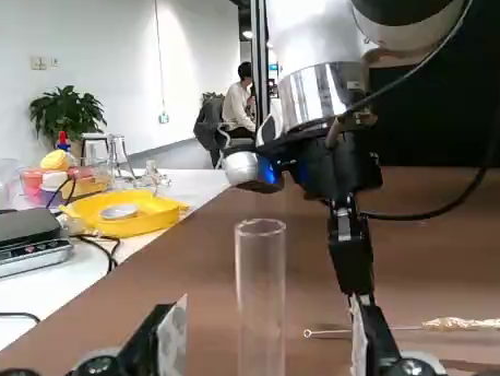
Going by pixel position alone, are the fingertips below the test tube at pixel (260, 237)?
Yes.
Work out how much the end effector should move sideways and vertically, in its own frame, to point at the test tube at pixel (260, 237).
0.2 in to the left and 1.1 in up.
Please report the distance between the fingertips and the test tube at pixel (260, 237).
Roughly 1.2 in.
